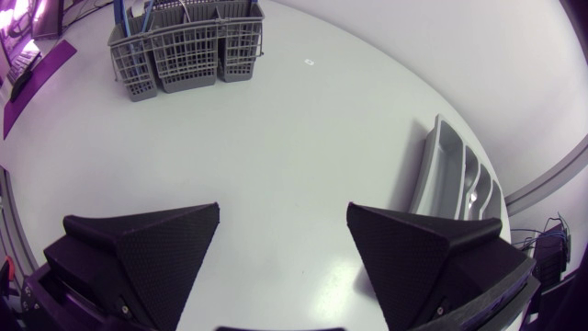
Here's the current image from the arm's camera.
Question: Camera distance of the grey drawer organizer near x=456, y=179? Reply in plain English.
Answer: Roughly 28.1 cm.

Question: camera to the surface at x=118, y=180 distance pls
Reply in plain English.
Answer: Close to 20.7 cm.

Question: From this vantage point, how far off is the basket near x=188, y=41? Reply in plain English.
Answer: Estimated at 22.3 cm.

Question: distance the basket near x=188, y=41 and the grey drawer organizer near x=456, y=179
Reply in plain English.
Answer: 47.7 cm

Question: Which one is farther, camera-wise: the surface at x=265, y=222 or the surface at x=438, y=154? Reply in plain English.
Answer: The surface at x=438, y=154 is more distant.

Question: So how much further back is the surface at x=268, y=276 than the surface at x=380, y=258, then? Reply in plain English.
Answer: My estimate is 13.1 cm.

Question: depth from camera for the surface at x=256, y=20
Reply in plain English.
Answer: I'd estimate 23.5 cm.

Question: How much distance separates the camera from the surface at x=407, y=215? Reply in plain English.
Answer: Somewhere near 6.5 cm.

